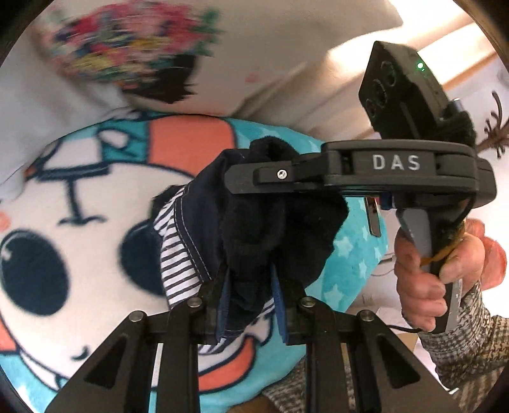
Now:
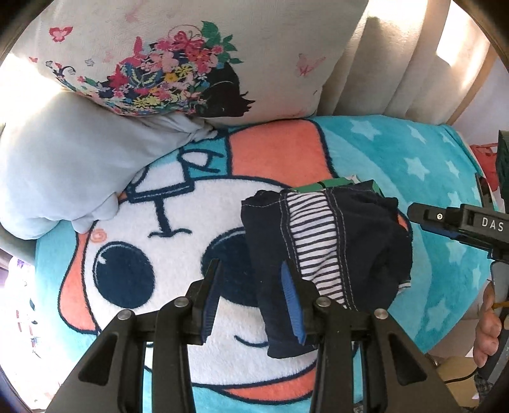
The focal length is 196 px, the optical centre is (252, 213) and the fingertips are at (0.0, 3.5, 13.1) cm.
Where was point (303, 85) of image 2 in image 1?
[241, 91]
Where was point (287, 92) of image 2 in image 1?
[224, 93]
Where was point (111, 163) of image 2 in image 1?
[29, 128]
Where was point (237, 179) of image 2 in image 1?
[153, 167]
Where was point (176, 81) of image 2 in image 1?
[140, 51]
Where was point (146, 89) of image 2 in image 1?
[106, 47]
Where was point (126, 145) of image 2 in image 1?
[50, 108]
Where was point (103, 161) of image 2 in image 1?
[22, 124]
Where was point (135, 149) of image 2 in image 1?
[56, 115]
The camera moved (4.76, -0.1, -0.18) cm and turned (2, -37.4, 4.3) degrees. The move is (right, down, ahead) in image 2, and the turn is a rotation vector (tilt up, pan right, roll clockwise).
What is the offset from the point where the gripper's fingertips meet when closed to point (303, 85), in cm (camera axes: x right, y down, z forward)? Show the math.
Same point in image 1: (241, 91)
Lens distortion: too large to triangulate
Depth: about 18.4 cm
Right of the camera: about 5.9 cm
Down from the camera: about -14.7 cm
Offset = (right, down, depth) - fingertips = (5.9, -14.7, 18.4) - (0.0, 3.5, 13.1) = (5.9, -18.2, 5.3) cm
Would the fingertips close on that exact spot? no
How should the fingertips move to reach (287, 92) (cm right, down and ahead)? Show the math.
Same point in image 1: (224, 93)
Lens distortion: too large to triangulate
Depth: about 18.8 cm
Right of the camera: about 3.9 cm
Down from the camera: about -13.7 cm
Offset = (right, down, depth) - fingertips = (3.9, -13.7, 18.8) - (0.0, 3.5, 13.1) = (3.9, -17.2, 5.7) cm
Would the fingertips close on that exact spot? no
